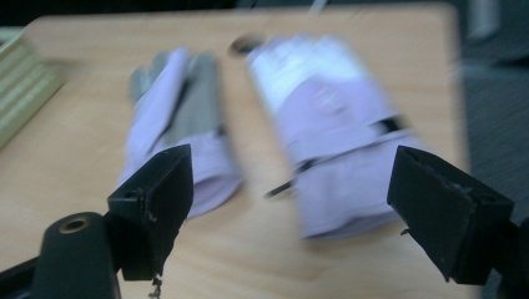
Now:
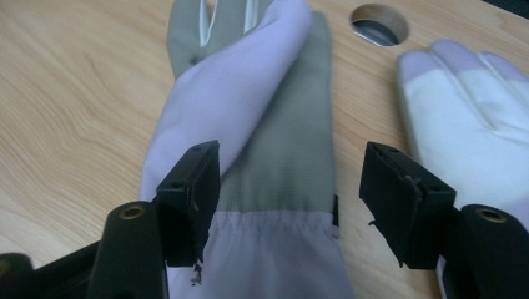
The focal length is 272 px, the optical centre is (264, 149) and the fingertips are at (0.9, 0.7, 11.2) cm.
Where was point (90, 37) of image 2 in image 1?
[96, 110]
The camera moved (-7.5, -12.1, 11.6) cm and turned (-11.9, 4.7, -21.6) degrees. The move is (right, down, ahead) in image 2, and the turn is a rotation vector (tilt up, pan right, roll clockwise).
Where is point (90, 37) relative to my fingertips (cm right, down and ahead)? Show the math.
Same point in image 1: (96, 110)
Lens distortion: small
Without the rotation = (96, 110) rotated by (11.9, -4.7, 21.6) degrees = (90, -27)
Shift in y = -27 − 37 = -64 px
Pixels from centre = -27 − 149 = -176 px
Depth = (focal length × move down − pixels from centre × move ahead) / shift = (272 × (-12.1) − (-176) × 11.6) / (-64) = (-3291.2 − (-2041.6)) / (-64) = -1249.6 / (-64) = 19.5 cm
Right of the camera = (x − centre x) × depth / focal length = (90 − 264) × 19.5 / 272 = -12.5 cm
Down from the camera = (y − centre y) × depth / focal length = (37 − 149) × 19.5 / 272 = -8.0 cm
Offset = (right, down, depth) − fingertips = (-12.5, -8.0, 19.5) − (0.9, 0.7, 11.2) = (-13.4, -8.7, 8.3) cm
Between the fingers? no
